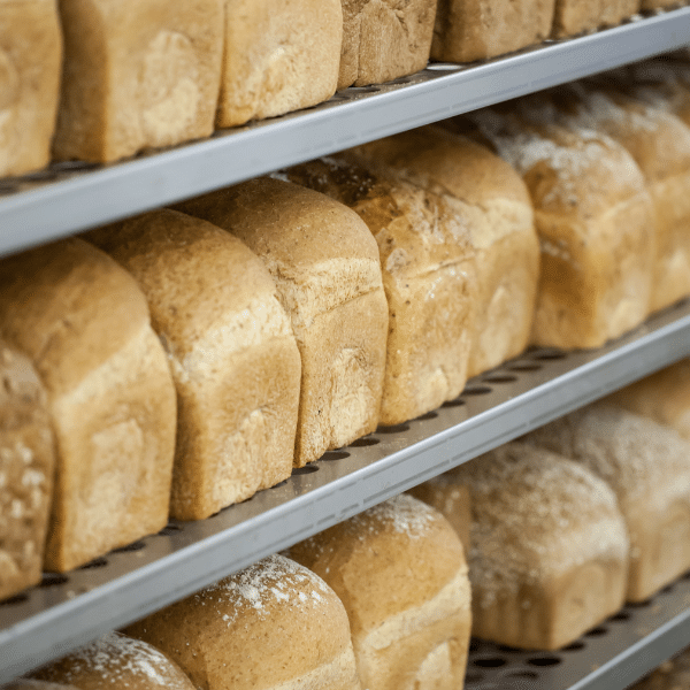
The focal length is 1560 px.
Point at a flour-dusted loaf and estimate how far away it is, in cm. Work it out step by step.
Pixel: (216, 355)
Edges: (175, 211), (253, 493)
Span in pixels = √((253 − 175)² + (493 − 211)²) = 293 px
Actual span ≈ 18.5 cm
Distance from the camera = focal length × actual span / span in pixels = 1560 × 18.5 / 293 = 98.5 cm
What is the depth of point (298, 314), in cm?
103.0
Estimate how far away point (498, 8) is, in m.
1.135
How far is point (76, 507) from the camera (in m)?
0.913
